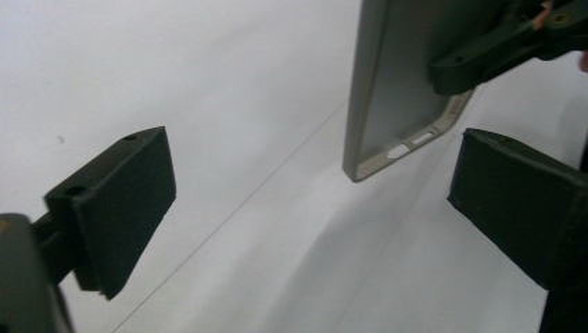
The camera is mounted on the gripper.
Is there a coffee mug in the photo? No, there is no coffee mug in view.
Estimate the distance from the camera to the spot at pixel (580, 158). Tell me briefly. Close to 285 millimeters.
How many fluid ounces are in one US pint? There are 16 US fluid ounces in one US pint.
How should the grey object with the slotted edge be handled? Hold it gently but firmly by its rim, without squeezing hard enough to bend it.
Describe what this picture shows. Two dark gripper fingers are open over a pale surface with thin lines on it, while a grey, thin-rimmed object with slots along its edge is held up by another dark gripper at the upper right.
